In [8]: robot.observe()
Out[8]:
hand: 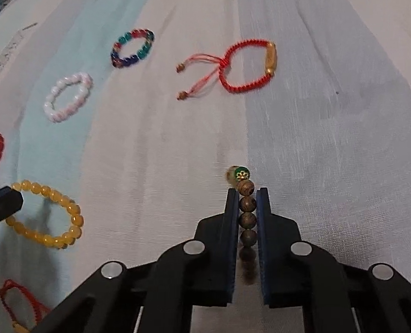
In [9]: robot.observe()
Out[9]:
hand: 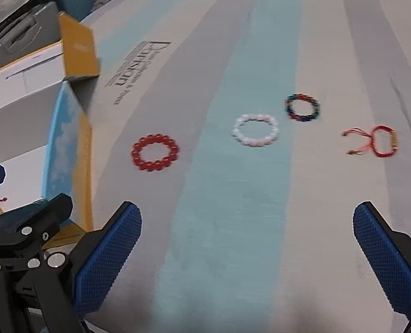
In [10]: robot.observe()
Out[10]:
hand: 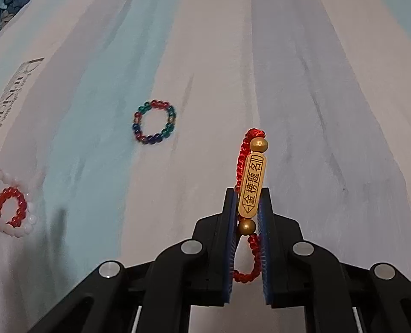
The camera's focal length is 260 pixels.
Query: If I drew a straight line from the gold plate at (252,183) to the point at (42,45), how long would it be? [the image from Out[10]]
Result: Around 68.1 centimetres, point to point.
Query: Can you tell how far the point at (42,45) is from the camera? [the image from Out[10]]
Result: 52.8 centimetres.
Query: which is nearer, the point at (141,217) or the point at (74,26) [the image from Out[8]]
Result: The point at (141,217) is in front.
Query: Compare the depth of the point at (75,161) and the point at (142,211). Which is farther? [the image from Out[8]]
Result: I'd go with the point at (75,161).
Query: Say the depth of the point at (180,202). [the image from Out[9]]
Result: Somewhere near 36.1 centimetres.
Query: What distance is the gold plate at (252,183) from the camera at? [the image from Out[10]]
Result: Maybe 11.0 centimetres.
